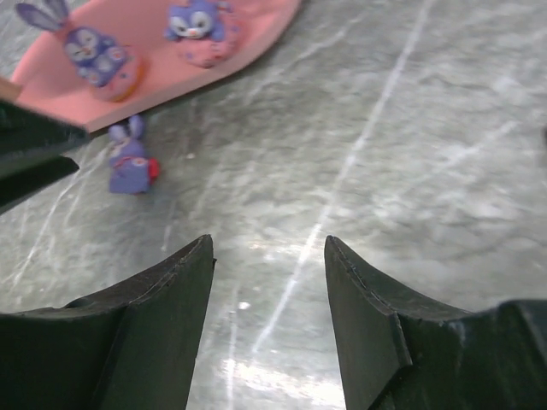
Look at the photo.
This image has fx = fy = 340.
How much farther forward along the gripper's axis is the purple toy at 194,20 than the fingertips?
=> 17.3 centimeters forward.
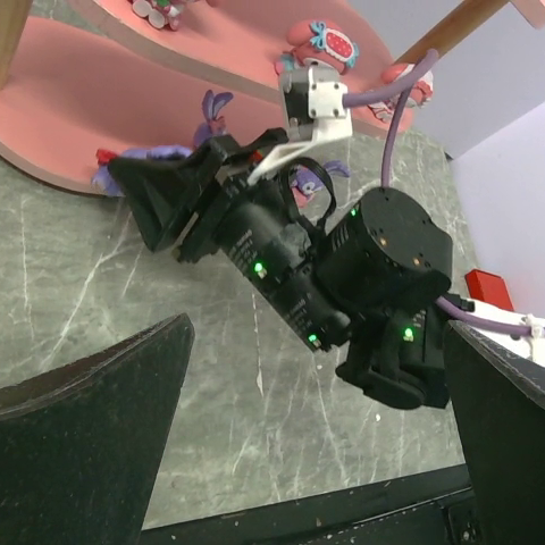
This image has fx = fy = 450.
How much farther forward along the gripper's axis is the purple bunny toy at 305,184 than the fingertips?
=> 32.9 centimeters forward.
